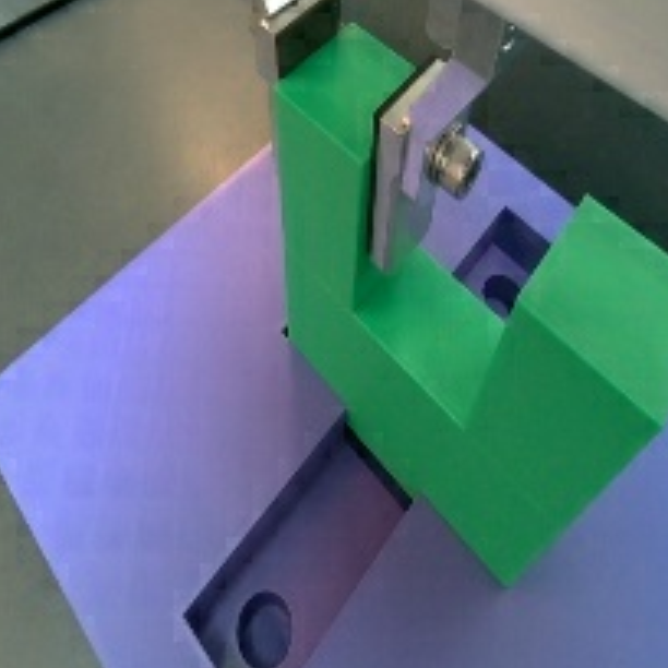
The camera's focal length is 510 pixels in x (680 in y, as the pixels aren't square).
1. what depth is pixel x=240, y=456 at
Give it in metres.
About 0.178 metres
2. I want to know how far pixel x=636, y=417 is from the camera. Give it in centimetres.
About 9.4 centimetres
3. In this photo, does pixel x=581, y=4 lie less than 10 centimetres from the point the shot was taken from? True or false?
True
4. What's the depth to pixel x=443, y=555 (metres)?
About 0.168 metres
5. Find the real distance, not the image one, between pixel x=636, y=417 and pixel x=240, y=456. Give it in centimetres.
About 12.3 centimetres
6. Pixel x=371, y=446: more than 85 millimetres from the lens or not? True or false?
True
